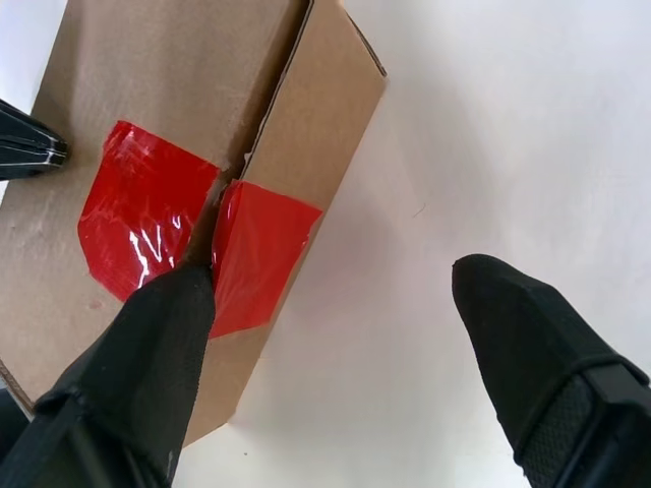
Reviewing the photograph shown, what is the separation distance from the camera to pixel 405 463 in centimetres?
14.1

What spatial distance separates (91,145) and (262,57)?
0.205 ft

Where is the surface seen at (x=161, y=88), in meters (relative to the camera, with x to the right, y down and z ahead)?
(-0.042, -0.041, 0.106)

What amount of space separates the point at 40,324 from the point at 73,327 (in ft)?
0.06

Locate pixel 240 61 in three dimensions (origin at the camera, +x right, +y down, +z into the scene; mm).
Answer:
(-19, -43, 94)

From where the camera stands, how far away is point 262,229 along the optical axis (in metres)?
0.11

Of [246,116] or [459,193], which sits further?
[459,193]

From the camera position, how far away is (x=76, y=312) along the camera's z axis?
0.12 meters

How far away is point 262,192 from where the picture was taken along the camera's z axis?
10.8 cm

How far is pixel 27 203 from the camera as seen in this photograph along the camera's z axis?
0.430 ft

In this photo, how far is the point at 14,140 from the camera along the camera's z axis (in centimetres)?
11.0

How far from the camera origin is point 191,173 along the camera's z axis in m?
0.10

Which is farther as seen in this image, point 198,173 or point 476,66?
point 476,66

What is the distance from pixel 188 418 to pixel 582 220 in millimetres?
124

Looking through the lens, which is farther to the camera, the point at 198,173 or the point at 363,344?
the point at 363,344

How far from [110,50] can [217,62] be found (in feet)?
0.14

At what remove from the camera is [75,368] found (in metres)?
0.06

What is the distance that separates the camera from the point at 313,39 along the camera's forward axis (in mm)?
101

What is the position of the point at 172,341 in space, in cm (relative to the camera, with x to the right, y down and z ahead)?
(-2.6, 1.7, 6.9)

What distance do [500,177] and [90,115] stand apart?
13.0 centimetres

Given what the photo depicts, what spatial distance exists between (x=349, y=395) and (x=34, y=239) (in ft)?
0.40
